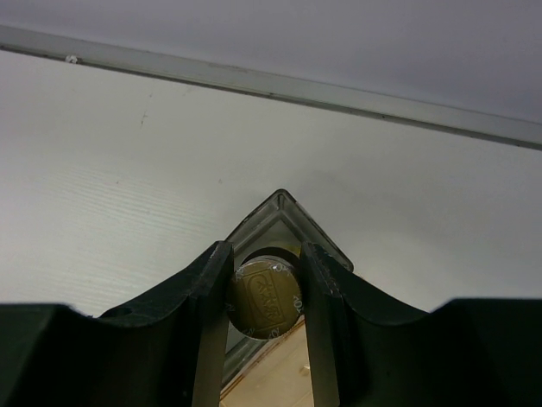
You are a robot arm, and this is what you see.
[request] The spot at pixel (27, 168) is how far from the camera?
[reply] 32.5cm from the camera.
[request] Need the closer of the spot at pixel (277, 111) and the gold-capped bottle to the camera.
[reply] The nearer one is the gold-capped bottle.
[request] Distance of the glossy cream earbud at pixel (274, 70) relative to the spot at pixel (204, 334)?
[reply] I can't spot any glossy cream earbud.
